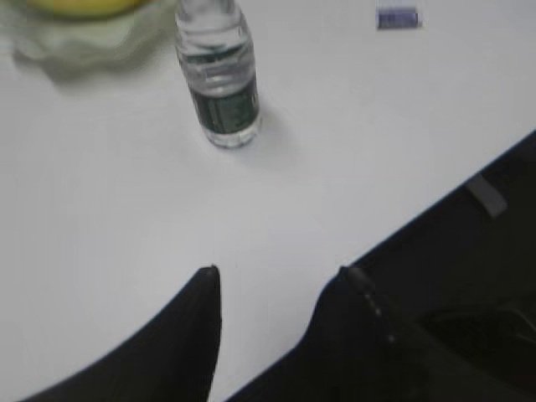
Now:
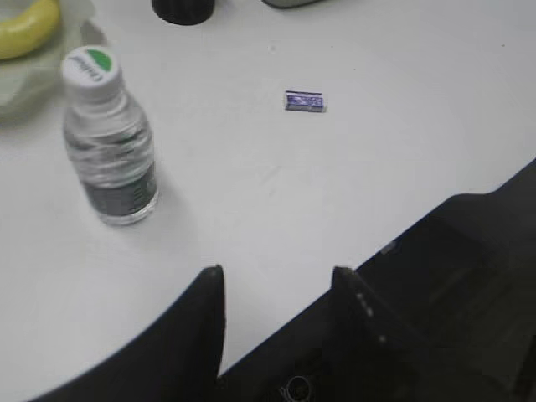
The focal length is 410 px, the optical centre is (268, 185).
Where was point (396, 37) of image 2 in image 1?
out of view
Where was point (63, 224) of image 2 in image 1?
[177, 151]
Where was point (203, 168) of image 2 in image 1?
[299, 93]
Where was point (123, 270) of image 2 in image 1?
[234, 187]
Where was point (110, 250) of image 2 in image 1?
[221, 171]
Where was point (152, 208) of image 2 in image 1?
[256, 131]
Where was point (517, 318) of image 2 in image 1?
out of view
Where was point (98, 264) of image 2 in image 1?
[211, 183]
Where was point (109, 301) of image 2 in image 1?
[224, 213]
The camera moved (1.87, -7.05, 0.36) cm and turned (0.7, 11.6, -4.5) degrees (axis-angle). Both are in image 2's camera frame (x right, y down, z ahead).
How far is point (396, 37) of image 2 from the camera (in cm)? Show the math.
Match in image 1: out of view, so can't triangulate
Depth ~ 54.5 cm
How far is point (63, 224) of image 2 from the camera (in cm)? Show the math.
Match in image 1: (177, 151)
Lens distortion: small
Without the rotation = (177, 151) rotated by (-0.7, -11.6, 4.5) degrees = (88, 143)
Shift in y = 143 - 224 = -81 px
Pixels from centre = 143 - 185 = -42 px
Depth = (focal length * move down - pixels from centre * move ahead) / shift = (410 * (-7.05) - (-42) * 0.36) / (-81) = (-2890.5 - (-15.12)) / (-81) = -2875.38 / (-81) = 35.5 cm
